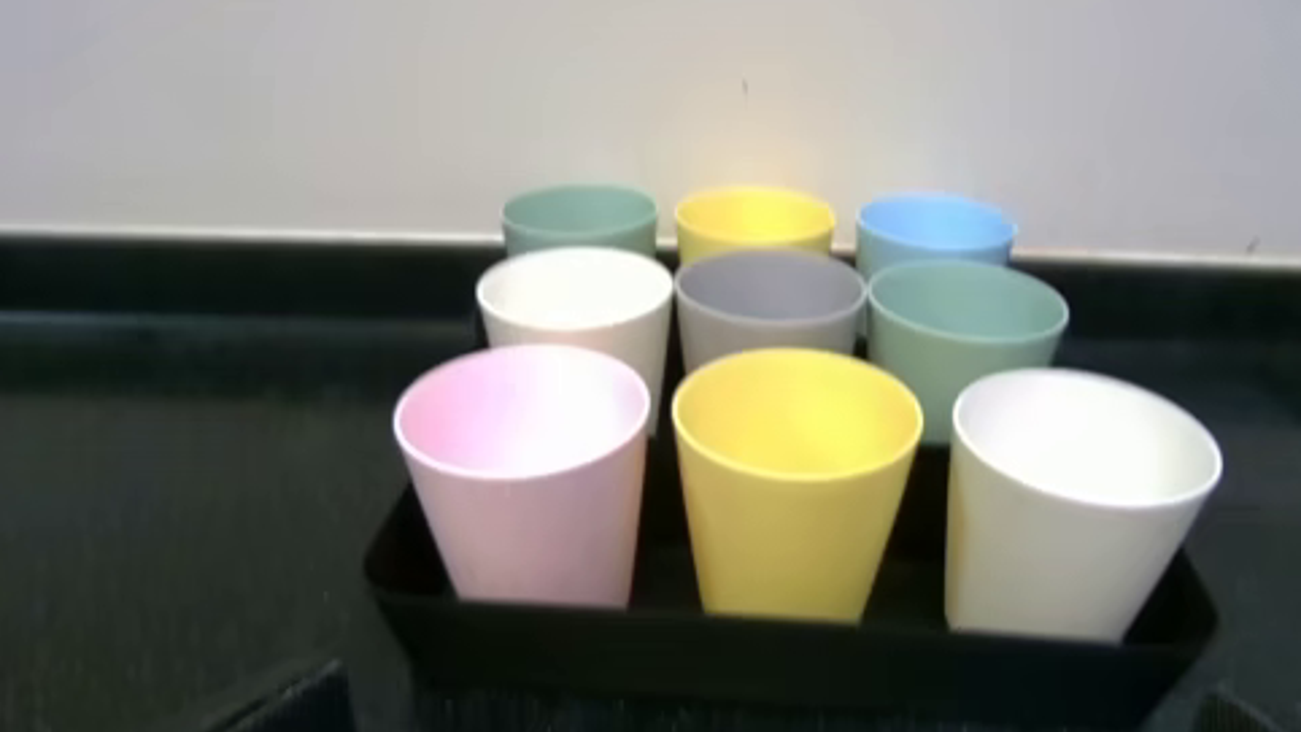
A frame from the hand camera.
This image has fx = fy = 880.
For which would a laser rangefinder at the camera measure a longer light flight time: the green cup near (560, 217) or the yellow cup near (800, 420)?
the green cup

Dragging a cursor across the photo from the right edge to the left edge, which would it pass first, the blue cup near (913, 225) or the green cup near (560, 217)?
the blue cup

Answer true or false: the blue cup near (913, 225) is to the right of the pink cup near (522, 414).
true

With x increasing to the right across the image, is the x-coordinate of the yellow cup near (800, 420) less than that of the pink cup near (522, 414)?
no

Using screen coordinates where y increases downward, is the dy needed to move a cursor from the blue cup near (913, 225) to the yellow cup near (800, 420) positive or negative?
positive

If the image is revealed gradually from the bottom up, which of the yellow cup near (800, 420) or the green cup near (560, 217) appears last?
the green cup

